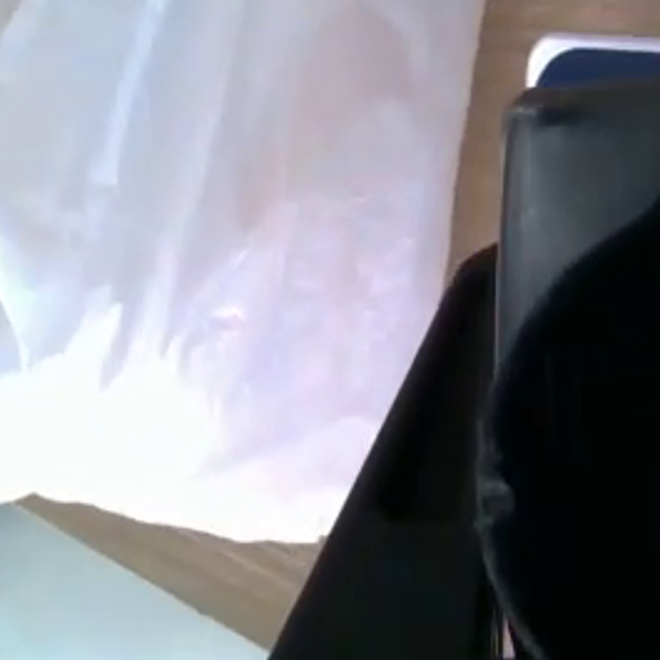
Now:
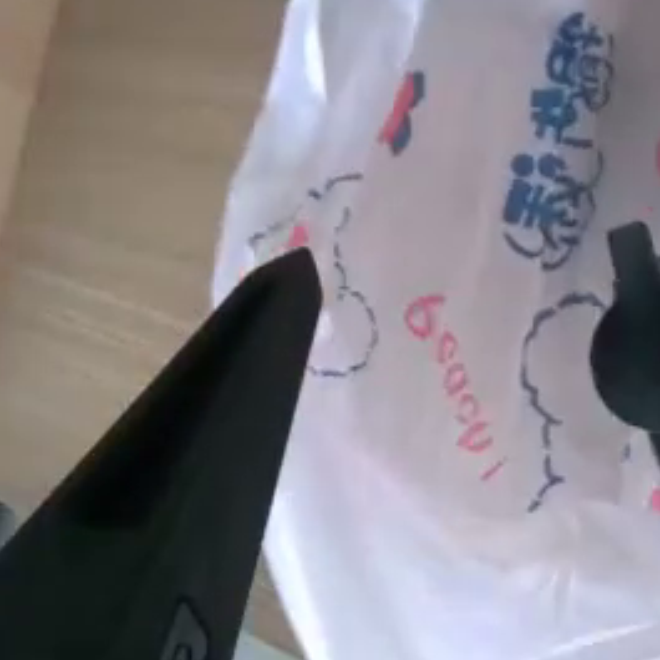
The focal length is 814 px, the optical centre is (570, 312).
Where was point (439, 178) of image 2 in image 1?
out of view
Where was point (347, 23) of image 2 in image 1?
out of view
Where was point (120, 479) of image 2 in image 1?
on the gripper
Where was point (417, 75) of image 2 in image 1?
out of view
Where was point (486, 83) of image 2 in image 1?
out of view
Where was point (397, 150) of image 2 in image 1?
out of view
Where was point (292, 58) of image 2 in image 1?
out of view
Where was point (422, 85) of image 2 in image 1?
out of view
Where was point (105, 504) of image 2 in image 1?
on the gripper
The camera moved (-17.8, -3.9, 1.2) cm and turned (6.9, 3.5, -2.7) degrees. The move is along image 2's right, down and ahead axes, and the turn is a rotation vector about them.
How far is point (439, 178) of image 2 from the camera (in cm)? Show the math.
Same point in image 1: out of view, so can't triangulate
Depth ≈ 27.1 cm
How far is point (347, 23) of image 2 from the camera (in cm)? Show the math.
Same point in image 1: out of view, so can't triangulate
Depth ≈ 23.5 cm
